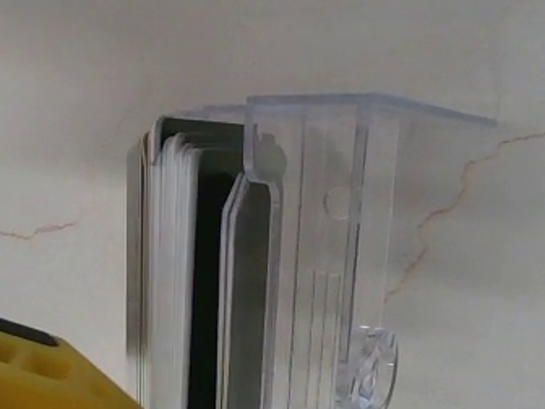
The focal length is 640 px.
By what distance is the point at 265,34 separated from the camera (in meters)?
0.217

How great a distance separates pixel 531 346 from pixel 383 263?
47 mm

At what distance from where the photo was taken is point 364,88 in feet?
0.661

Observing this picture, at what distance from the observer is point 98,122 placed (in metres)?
0.257

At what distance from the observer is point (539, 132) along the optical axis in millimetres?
178

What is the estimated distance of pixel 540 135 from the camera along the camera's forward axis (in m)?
0.178

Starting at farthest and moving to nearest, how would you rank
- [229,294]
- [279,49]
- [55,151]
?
[55,151] → [279,49] → [229,294]

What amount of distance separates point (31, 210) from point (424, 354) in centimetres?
18.3

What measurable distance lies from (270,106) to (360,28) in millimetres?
36

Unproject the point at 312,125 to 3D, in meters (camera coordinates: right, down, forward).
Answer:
(0.012, -0.024, 0.202)

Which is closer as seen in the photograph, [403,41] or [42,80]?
[403,41]

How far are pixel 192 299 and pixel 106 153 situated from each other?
0.522ft

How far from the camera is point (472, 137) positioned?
18.7cm

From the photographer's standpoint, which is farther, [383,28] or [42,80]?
[42,80]

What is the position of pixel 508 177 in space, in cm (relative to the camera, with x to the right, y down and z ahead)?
(6.4, -0.7, 18.2)

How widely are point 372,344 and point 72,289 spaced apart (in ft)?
0.458

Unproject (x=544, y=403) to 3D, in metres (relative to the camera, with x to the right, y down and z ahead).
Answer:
(0.076, 0.056, 0.181)

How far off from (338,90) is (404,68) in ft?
0.071

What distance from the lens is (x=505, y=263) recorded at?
18.4 centimetres

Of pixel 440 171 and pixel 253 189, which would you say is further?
pixel 440 171

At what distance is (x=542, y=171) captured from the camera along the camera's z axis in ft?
0.585

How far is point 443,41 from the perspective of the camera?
19.0 centimetres

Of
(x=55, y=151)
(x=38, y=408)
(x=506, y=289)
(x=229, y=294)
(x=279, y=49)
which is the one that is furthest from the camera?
(x=55, y=151)
